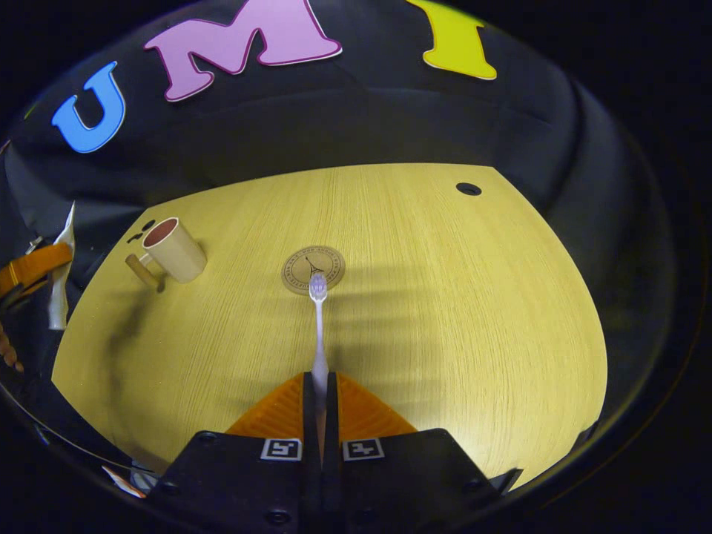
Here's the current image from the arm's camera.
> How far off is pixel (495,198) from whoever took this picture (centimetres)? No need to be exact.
About 43 cm from the camera.
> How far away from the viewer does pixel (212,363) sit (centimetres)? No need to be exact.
About 23 cm from the camera.
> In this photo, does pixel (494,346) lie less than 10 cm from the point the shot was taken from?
No
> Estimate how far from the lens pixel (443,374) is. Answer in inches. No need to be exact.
It's roughly 9 in from the lens.
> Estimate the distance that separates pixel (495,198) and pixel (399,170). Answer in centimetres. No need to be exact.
Just about 23 cm.
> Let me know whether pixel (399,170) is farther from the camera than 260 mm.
Yes
